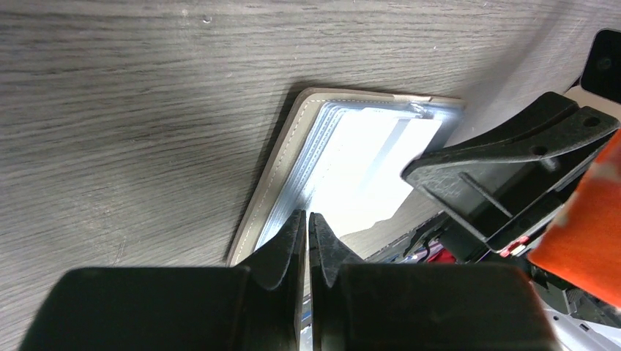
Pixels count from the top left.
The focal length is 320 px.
So how far away from us is the surface at (278, 93) in this picture in cm? Roughly is fine. Answer: roughly 11 cm
So how far away from us is the surface at (202, 338) in this picture in cm? Roughly is fine. Answer: roughly 3 cm
So how far away from us is the surface at (190, 213) in this picture in cm? Roughly is fine. Answer: roughly 12 cm
So how far away from us is the surface at (312, 180) in this picture in cm? Roughly is fine. Answer: roughly 14 cm
